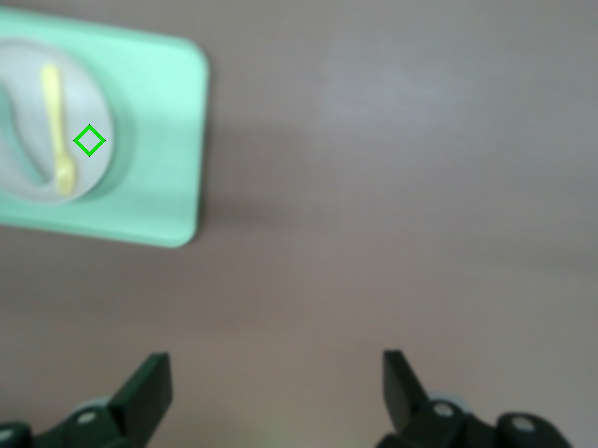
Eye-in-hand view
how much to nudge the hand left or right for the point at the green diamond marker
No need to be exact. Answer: 26 cm left
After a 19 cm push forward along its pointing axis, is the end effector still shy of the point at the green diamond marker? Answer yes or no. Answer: yes
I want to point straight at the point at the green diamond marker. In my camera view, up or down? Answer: up
